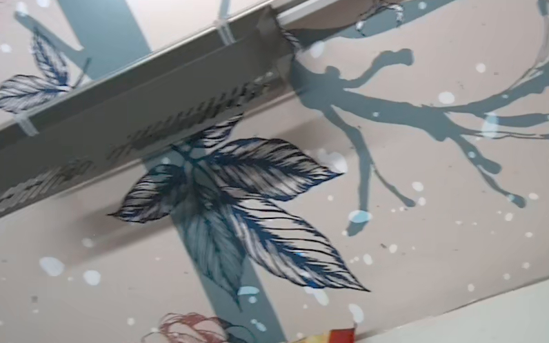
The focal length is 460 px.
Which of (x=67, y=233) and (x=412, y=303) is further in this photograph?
(x=67, y=233)

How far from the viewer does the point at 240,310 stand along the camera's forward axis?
69.2cm

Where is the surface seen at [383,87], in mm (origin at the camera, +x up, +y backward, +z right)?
(99, -581, 141)

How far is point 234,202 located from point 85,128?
228mm

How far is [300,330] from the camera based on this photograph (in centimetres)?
67.6

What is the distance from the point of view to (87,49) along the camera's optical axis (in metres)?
0.66

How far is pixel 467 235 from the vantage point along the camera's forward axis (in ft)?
1.94

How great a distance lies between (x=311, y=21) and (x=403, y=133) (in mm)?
175

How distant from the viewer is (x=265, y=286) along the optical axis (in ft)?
2.22

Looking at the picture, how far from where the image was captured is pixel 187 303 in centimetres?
70.9

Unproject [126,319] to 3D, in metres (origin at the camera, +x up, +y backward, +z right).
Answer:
(-0.213, -0.736, -0.216)

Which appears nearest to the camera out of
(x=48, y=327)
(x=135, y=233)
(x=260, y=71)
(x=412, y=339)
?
(x=260, y=71)

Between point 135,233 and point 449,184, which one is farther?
point 135,233

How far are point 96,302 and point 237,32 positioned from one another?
1.458ft

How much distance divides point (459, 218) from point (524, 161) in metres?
0.11

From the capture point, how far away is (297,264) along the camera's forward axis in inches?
25.93

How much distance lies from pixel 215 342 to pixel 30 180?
1.074ft

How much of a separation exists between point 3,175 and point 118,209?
0.624 ft

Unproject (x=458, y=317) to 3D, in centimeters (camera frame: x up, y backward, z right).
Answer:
(-17.6, -55.7, 23.8)

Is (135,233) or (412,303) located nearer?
(412,303)

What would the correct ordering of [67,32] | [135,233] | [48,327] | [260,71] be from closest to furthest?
[260,71], [67,32], [135,233], [48,327]

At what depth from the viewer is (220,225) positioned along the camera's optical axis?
67.3 cm

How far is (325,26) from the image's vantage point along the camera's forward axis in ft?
1.91
